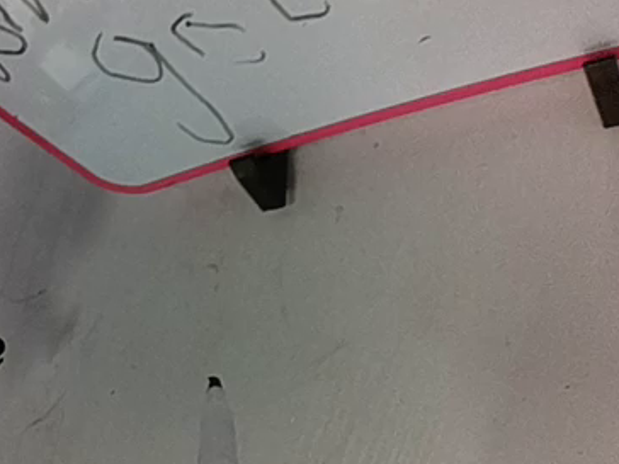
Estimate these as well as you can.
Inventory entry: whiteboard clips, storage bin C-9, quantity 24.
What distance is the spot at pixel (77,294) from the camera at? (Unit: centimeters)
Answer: approx. 34.0 cm
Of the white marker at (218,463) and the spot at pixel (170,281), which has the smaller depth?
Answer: the white marker at (218,463)
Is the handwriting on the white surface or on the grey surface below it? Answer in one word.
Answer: White
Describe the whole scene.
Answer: A white surface with a red border and dark handwriting fills the top of the view, with two black pieces along its edge. Below it is a plain greyish surface with faint marks. A pale, pen-like object with a dark tip points up from the bottom.
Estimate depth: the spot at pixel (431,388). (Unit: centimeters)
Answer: approx. 22.5 cm
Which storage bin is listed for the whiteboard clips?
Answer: The whiteboard clips are listed in storage bin C-9.
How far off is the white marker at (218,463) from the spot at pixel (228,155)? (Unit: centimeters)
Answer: approx. 18.5 cm
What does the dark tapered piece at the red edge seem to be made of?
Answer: It seems to be made of black plastic or rubber.
